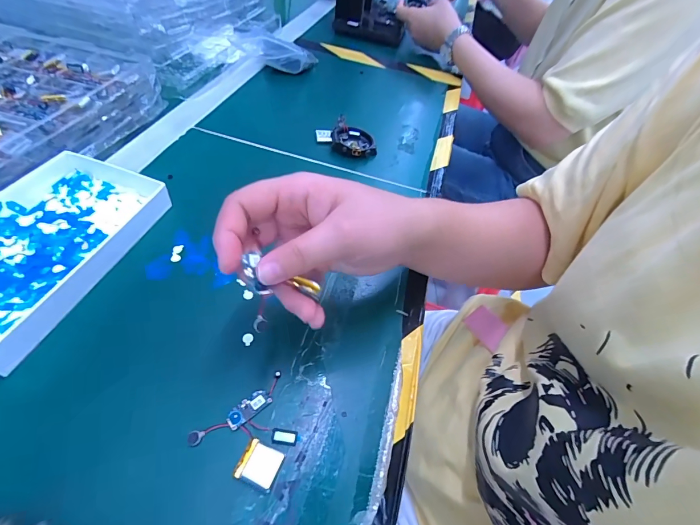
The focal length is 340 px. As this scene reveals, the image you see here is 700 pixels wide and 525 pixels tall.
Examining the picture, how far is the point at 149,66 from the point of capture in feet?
1.272

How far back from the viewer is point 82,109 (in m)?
0.334

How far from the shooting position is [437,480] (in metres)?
0.290

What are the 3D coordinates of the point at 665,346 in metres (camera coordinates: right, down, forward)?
(0.150, 0.040, 0.164)

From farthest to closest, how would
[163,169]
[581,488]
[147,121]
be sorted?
[147,121] > [163,169] > [581,488]

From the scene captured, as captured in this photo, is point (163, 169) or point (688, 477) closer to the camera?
point (688, 477)

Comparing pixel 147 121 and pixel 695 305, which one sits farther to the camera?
pixel 147 121

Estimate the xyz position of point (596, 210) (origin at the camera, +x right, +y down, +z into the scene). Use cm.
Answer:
(18.1, -3.8, 25.4)

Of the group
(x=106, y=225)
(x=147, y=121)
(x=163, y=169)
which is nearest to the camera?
(x=106, y=225)

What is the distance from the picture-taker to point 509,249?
28.6 cm

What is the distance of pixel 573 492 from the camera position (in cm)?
16.3

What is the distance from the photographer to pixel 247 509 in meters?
0.189

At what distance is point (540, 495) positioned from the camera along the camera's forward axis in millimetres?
184

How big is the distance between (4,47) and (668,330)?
65.9cm

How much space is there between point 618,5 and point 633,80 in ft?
0.297

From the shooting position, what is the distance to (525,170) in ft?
2.292

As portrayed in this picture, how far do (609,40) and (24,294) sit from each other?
0.667 m

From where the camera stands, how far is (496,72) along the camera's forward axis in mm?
514

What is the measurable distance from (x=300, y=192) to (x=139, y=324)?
157 mm

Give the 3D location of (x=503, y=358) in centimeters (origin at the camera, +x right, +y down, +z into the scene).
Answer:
(14.3, 8.9, 32.2)

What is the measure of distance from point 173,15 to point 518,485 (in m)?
0.616

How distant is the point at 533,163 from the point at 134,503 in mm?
758
